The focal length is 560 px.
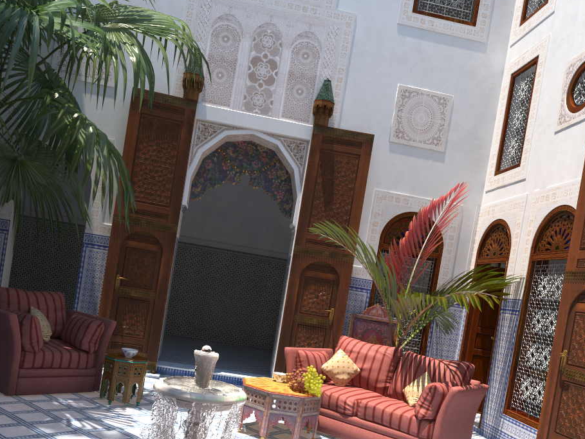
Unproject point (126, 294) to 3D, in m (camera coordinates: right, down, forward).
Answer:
(-1.50, 0.67, 5.02)

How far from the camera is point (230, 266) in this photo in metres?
8.00

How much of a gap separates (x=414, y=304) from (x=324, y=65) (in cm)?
261

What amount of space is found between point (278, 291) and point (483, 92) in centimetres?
381

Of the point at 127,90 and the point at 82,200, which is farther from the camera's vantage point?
the point at 127,90

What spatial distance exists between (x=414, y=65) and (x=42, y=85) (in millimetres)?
3345

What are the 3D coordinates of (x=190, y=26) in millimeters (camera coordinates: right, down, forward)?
(-928, -1731, 5446)

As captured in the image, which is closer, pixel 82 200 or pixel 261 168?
pixel 82 200

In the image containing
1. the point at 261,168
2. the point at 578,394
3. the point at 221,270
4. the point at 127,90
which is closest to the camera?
the point at 578,394

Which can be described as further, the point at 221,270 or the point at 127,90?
the point at 221,270

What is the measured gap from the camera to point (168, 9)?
17.9 feet

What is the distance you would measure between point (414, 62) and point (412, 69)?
6 cm

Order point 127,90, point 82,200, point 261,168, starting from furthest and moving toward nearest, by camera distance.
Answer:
point 261,168 > point 127,90 > point 82,200

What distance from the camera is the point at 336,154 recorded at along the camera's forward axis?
17.7 feet

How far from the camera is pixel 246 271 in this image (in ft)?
26.3

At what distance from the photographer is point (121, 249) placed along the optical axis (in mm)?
5052

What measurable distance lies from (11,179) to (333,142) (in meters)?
2.88

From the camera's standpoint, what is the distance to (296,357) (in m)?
4.02

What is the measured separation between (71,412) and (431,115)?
4176mm

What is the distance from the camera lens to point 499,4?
587 centimetres

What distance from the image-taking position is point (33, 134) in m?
5.09

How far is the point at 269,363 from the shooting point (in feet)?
21.2

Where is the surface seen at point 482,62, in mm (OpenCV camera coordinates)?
(1845, -1501, 5793)
